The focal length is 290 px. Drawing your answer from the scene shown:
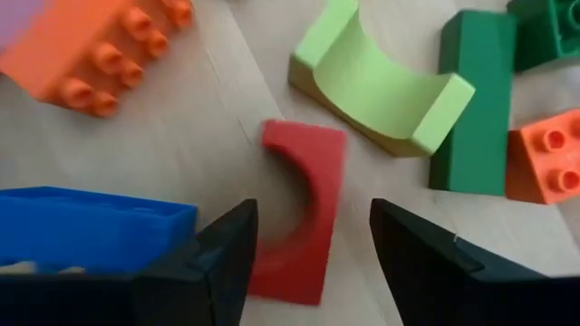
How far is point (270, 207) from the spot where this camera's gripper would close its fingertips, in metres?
0.028

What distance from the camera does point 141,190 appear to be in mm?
127

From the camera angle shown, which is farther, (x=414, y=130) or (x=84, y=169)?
(x=84, y=169)

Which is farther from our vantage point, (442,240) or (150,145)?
(150,145)

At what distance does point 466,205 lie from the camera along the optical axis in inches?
5.21

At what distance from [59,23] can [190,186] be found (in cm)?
7.2

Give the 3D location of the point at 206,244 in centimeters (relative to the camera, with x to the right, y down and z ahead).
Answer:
(-2.0, 1.9, 6.8)

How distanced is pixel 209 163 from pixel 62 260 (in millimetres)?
61

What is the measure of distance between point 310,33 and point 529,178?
10.4 centimetres

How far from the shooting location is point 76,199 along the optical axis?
0.106m

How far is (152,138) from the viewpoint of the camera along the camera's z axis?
12.8cm

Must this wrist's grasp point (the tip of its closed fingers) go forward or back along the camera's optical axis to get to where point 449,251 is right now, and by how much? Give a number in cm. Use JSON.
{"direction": "back", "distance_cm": 4.4}

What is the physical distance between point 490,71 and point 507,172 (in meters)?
0.044

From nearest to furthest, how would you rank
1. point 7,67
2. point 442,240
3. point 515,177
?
1. point 442,240
2. point 7,67
3. point 515,177

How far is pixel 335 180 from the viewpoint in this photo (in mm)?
100

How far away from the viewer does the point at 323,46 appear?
103mm

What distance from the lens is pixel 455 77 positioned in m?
0.104

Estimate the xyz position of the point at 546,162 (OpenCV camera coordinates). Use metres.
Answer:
(0.100, -0.001, 0.114)

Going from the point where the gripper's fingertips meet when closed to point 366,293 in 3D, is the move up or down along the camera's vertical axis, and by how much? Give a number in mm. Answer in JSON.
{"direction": "down", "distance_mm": 39}

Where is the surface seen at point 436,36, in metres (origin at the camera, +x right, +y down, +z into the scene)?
(0.066, -0.058, 0.134)

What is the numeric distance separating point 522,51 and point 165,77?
155mm

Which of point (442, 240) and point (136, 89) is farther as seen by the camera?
point (136, 89)

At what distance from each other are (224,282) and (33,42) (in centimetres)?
10.0

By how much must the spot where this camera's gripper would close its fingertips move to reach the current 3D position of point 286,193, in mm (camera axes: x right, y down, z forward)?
(-13, -6, 20)

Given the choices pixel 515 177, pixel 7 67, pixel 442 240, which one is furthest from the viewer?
pixel 515 177

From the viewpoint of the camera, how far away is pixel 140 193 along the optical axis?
127 mm

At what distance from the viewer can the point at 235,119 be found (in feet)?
0.424
